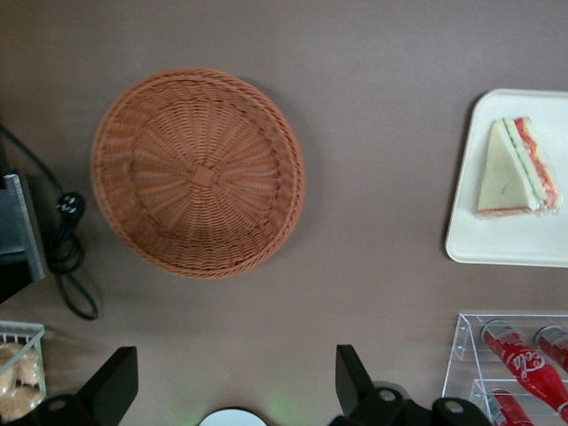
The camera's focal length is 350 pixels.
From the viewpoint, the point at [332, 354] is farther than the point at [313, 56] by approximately 5.5 in.
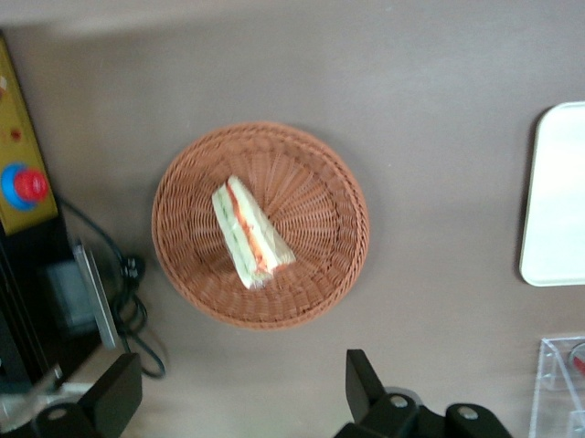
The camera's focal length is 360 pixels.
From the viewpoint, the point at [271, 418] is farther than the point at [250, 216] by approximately 7.1 in.
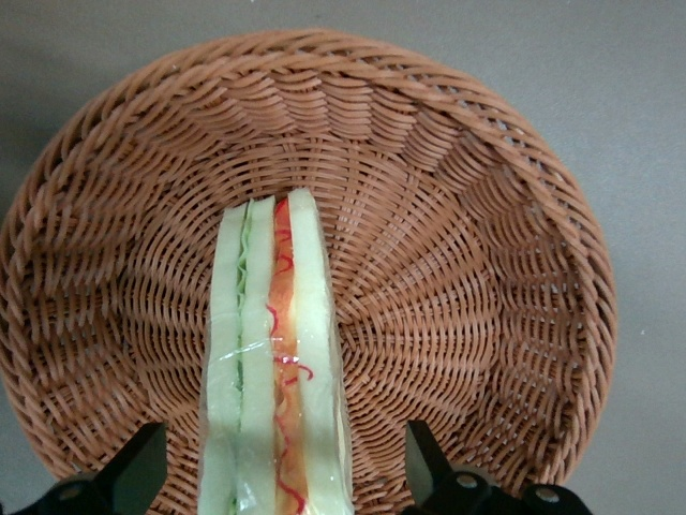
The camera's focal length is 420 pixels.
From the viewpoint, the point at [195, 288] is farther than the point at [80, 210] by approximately 1.5 in.
